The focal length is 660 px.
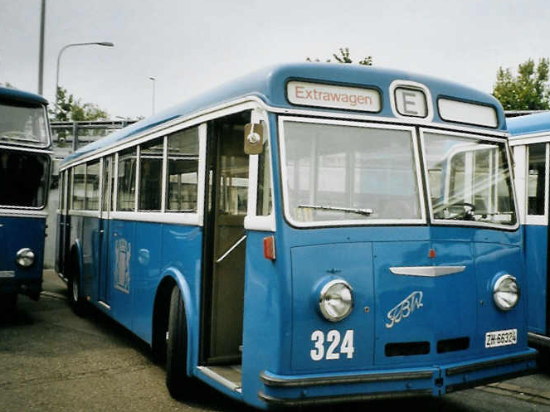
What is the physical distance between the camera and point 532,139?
22.4ft

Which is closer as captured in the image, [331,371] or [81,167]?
[331,371]

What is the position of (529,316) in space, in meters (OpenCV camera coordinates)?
(2.65, 1.15, 6.72)

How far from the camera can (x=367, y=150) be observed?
4.66m

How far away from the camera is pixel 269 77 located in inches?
177

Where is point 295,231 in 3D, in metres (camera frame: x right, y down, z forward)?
(0.14, 0.17, 4.31)

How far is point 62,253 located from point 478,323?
386 inches

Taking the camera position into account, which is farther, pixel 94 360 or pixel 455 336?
pixel 94 360

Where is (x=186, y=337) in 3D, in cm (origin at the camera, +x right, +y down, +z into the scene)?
(-76, 113, 565)

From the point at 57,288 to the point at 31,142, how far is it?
18.1 ft

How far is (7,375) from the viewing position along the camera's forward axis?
21.9 ft

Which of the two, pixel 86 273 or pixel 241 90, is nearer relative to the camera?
pixel 241 90

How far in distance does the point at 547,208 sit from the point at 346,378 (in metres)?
3.51

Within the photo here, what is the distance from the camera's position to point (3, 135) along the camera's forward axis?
9.35 meters

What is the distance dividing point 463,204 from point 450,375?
1281 mm

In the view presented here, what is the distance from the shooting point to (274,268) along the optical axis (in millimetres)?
4320

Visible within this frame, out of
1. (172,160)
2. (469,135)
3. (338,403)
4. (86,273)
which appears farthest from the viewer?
(86,273)

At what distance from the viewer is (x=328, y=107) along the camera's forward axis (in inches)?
179

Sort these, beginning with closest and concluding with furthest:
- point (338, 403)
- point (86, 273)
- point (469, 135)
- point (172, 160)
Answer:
1. point (338, 403)
2. point (469, 135)
3. point (172, 160)
4. point (86, 273)

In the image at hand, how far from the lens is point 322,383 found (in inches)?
164

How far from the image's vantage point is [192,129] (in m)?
5.85

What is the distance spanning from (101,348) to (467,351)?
491 cm

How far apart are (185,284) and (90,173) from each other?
16.4 ft
